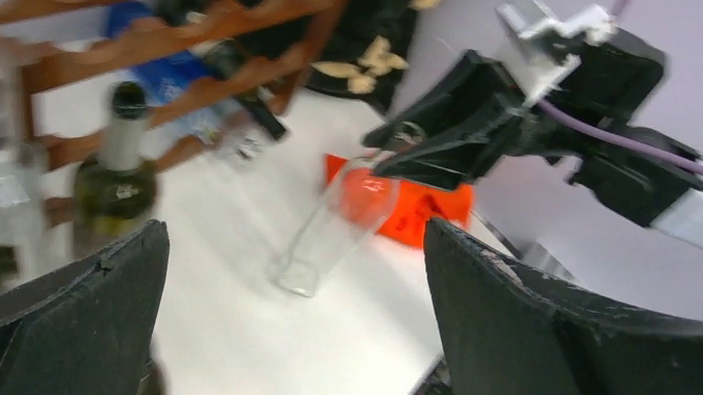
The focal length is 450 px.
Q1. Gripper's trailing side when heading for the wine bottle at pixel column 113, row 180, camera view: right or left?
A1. right

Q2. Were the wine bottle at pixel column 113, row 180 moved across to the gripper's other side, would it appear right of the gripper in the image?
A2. yes

